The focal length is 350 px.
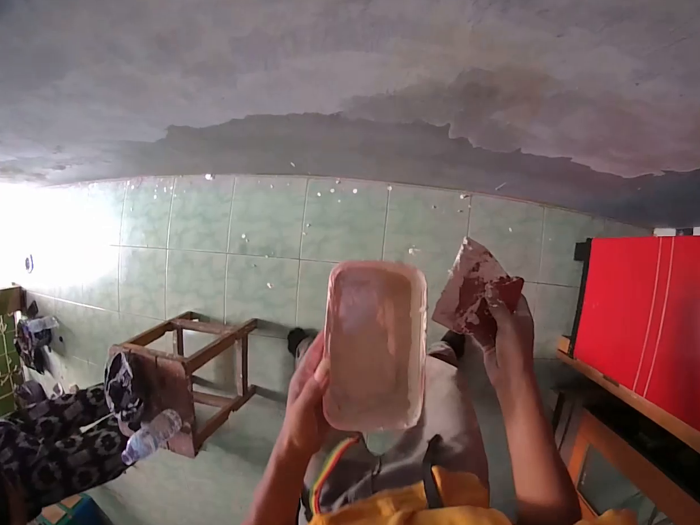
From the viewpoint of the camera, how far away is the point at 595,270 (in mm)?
939

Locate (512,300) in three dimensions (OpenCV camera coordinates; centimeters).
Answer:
(21.8, 5.0, 43.1)

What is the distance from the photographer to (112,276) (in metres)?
1.33

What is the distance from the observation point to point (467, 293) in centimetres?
43.1

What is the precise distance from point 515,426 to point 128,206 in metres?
1.59

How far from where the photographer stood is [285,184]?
1250 mm

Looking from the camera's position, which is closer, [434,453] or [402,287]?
[402,287]

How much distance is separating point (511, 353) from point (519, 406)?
6.7cm

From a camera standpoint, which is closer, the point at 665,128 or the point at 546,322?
the point at 665,128

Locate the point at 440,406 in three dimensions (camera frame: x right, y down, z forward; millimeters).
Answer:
(181, 294, 654)

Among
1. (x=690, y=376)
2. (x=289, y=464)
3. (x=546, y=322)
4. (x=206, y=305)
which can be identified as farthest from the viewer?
(x=206, y=305)

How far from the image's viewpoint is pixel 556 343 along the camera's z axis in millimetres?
1145

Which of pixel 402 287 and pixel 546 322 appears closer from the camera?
pixel 402 287

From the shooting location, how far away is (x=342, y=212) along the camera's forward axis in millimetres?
1218

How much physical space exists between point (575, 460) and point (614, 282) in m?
0.70

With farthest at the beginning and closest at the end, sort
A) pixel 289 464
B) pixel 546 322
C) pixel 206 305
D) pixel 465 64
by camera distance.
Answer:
pixel 206 305 > pixel 546 322 > pixel 465 64 > pixel 289 464

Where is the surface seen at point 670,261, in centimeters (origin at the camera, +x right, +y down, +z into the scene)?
(76.4, -2.1, 57.5)

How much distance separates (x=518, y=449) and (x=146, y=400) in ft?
2.71

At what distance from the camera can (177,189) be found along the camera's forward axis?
1.28 meters

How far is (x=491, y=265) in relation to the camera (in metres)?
0.44

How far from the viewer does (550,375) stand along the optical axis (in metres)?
1.12

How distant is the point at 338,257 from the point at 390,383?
0.83 meters

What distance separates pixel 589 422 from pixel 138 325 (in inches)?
71.66
